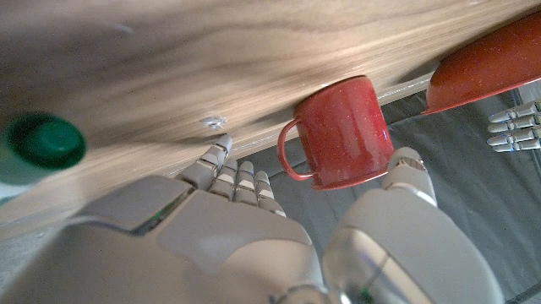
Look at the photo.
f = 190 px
the spot at <484, 164> camera range (cm) = 73.9
range to the cup at pixel <343, 131> (cm) = 15.6
